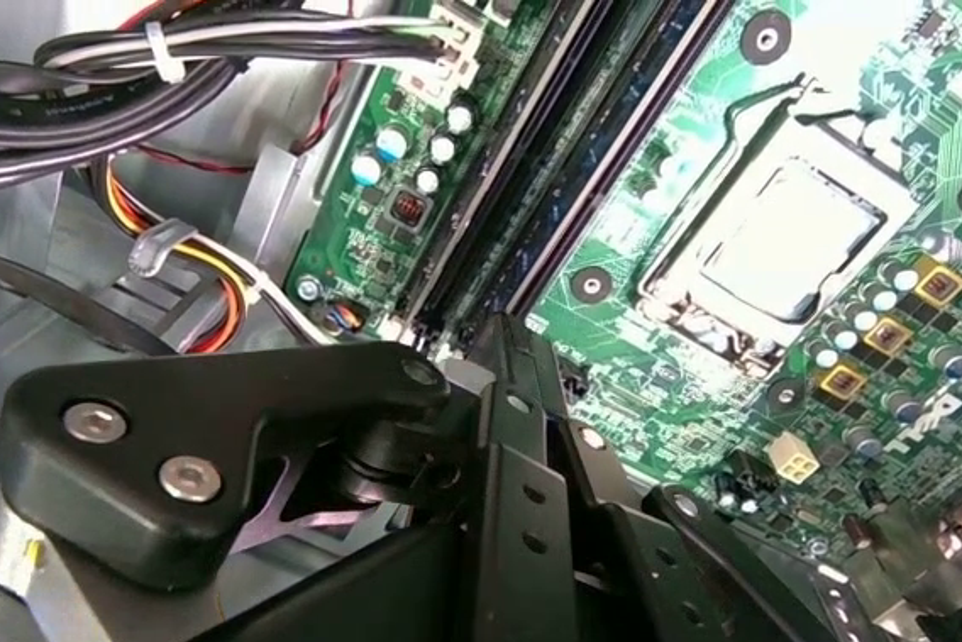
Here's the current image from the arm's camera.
would the processor socket at pixel [796, 204] be more than 0.03 m across
Return a boolean. true
What's the as-the-crow-flies distance from the processor socket at pixel [796, 204] to the green motherboard at pixel [845, 385] (metres)? approx. 0.062 m
